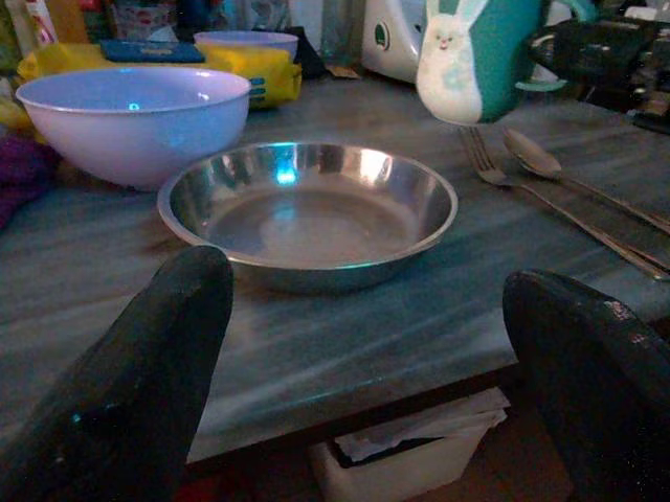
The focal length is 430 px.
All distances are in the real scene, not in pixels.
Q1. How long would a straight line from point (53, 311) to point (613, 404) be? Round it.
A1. around 21 cm

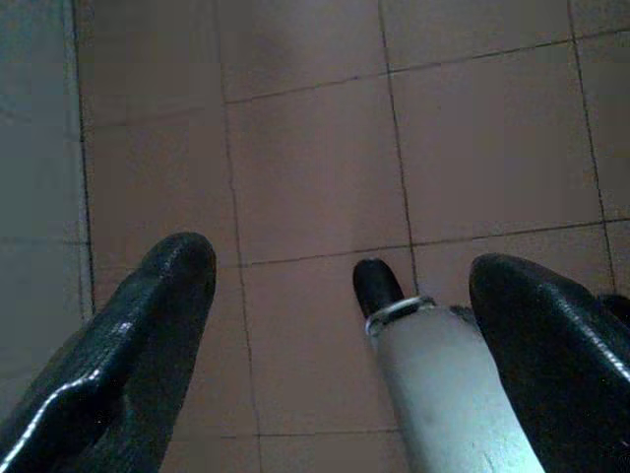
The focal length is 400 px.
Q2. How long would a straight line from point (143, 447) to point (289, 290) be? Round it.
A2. around 63 cm

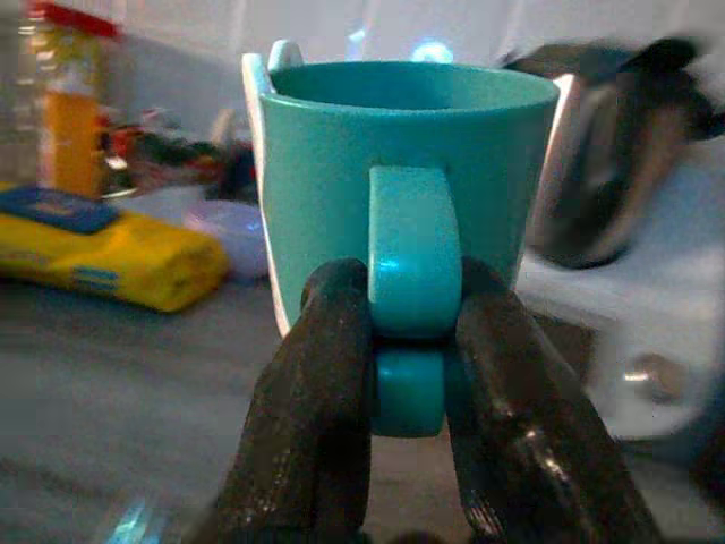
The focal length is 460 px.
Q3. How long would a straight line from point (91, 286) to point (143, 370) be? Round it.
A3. around 9 cm

